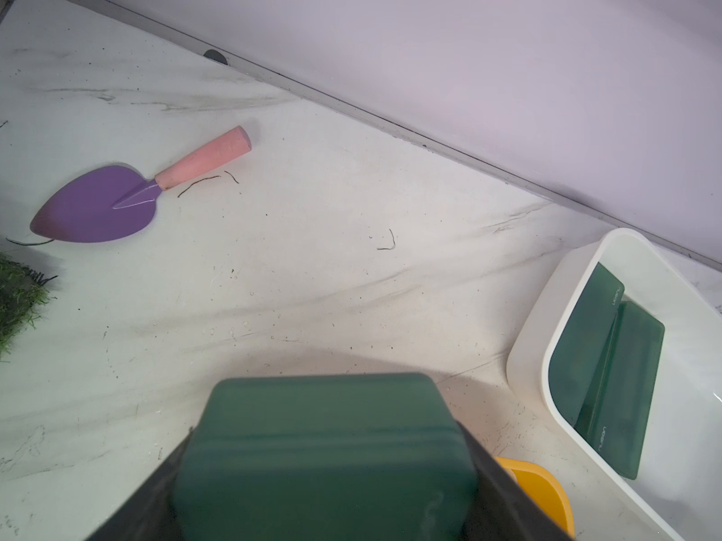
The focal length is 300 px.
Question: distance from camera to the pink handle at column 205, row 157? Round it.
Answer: That's 12 in.

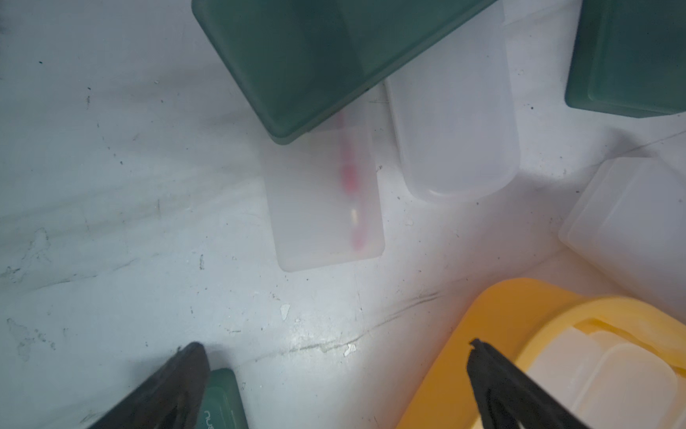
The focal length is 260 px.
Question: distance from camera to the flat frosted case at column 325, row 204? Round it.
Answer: That's 7 in.

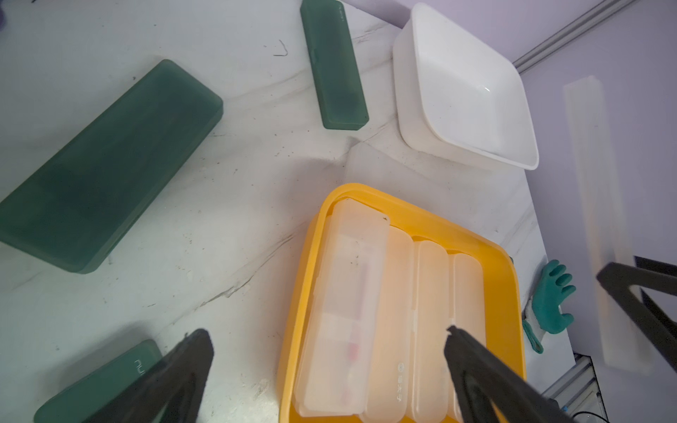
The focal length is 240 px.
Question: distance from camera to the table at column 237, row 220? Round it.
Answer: That's 11 in.

